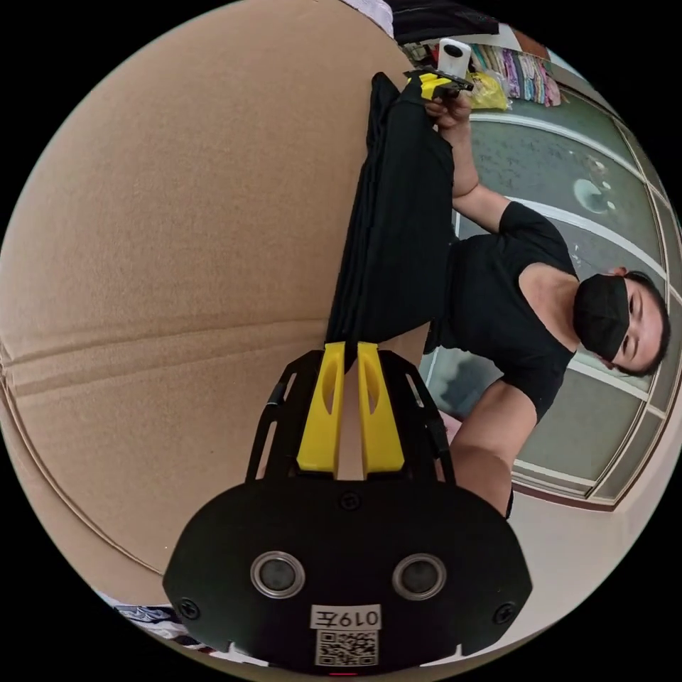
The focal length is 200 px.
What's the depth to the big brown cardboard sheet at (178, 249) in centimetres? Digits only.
10.9
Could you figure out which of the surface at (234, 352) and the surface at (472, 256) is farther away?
surface at (472, 256)
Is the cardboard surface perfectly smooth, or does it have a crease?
It has a crease running across it.
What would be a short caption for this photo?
Masked person handling dark fabric with grippers
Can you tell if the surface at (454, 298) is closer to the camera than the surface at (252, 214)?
no
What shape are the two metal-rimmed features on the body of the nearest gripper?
Round
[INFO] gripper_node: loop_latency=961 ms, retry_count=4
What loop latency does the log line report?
The log line reports a loop latency of 961 ms.
